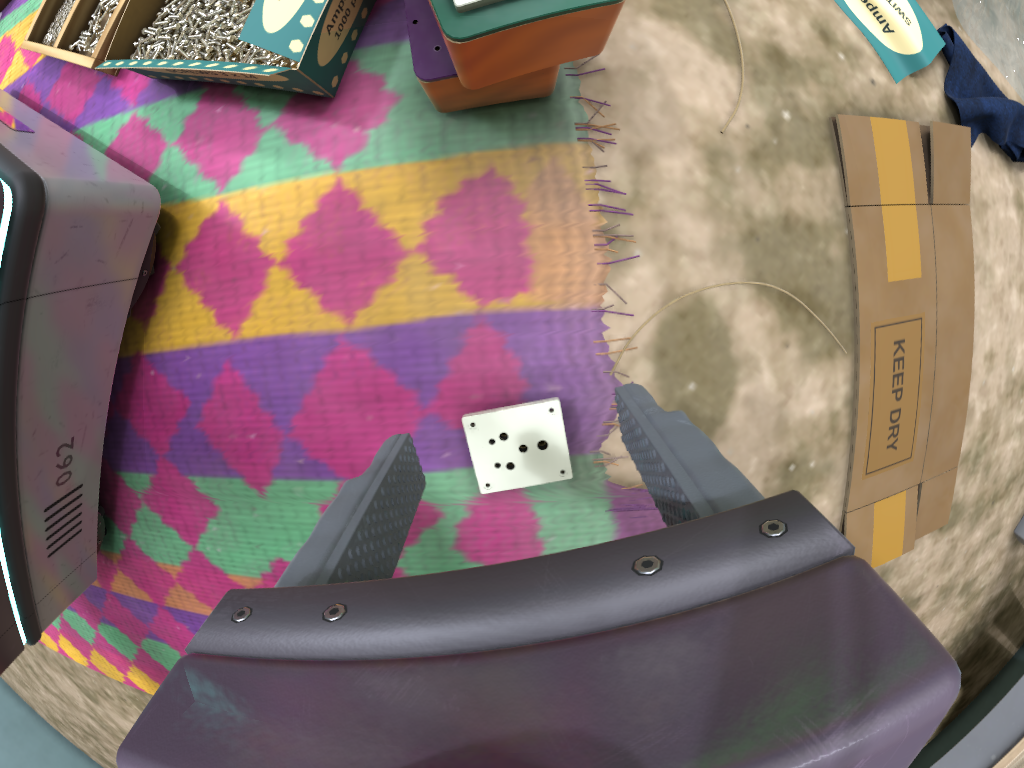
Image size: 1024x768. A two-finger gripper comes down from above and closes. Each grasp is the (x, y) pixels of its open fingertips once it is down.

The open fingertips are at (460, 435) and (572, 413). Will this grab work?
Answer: Yes

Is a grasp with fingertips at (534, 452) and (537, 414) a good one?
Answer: No

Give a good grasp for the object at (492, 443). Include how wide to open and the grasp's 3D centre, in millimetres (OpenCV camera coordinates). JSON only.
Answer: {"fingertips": [[458, 447], [579, 425]], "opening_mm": 84, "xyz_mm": [4, 36, 316]}

